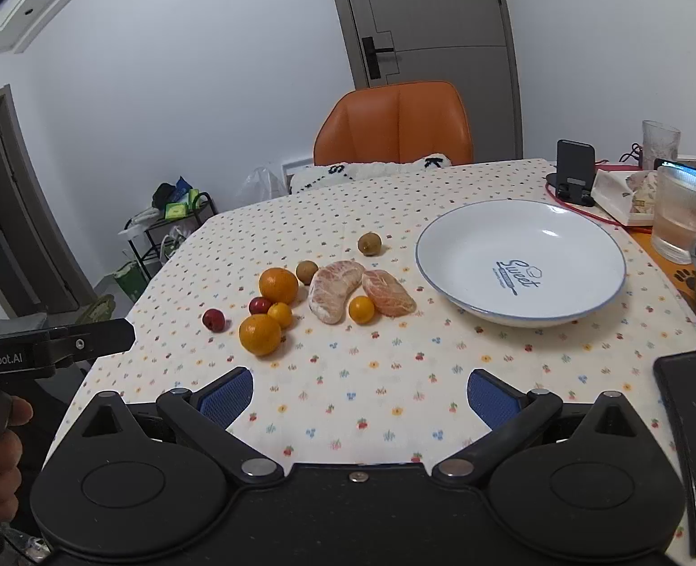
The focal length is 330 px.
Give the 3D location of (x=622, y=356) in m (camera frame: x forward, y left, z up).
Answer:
(0.199, -0.220, -0.058)

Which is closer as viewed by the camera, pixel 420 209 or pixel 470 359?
pixel 470 359

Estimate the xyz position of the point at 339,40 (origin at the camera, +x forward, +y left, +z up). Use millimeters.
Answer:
(1411, 57, 1251)

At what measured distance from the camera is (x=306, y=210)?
0.571 metres

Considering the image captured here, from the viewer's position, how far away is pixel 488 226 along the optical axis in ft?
1.178

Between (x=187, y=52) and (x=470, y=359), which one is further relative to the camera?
(x=187, y=52)

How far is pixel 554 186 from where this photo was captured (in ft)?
1.479

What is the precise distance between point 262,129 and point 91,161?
53.89 inches

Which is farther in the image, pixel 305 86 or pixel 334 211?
pixel 305 86

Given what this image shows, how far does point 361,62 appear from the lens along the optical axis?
146.5 cm

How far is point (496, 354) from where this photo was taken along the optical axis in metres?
0.243

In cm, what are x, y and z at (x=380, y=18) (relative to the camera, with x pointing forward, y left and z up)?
(131.3, -15.3, 134.6)

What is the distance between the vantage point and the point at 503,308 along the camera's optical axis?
0.273 metres

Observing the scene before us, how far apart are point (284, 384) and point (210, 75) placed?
190.6 cm

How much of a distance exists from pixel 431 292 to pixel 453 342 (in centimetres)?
7.1

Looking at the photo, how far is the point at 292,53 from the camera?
57.36 inches

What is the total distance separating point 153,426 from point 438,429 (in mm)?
183

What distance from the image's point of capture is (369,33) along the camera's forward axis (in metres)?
1.368

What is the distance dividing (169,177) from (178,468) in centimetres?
225.4

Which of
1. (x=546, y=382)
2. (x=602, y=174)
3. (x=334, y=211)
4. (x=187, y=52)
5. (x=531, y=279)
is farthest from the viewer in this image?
(x=187, y=52)

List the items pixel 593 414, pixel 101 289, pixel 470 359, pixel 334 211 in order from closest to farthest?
pixel 593 414 < pixel 470 359 < pixel 334 211 < pixel 101 289

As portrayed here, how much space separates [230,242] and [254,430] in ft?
1.242

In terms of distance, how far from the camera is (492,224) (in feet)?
1.175
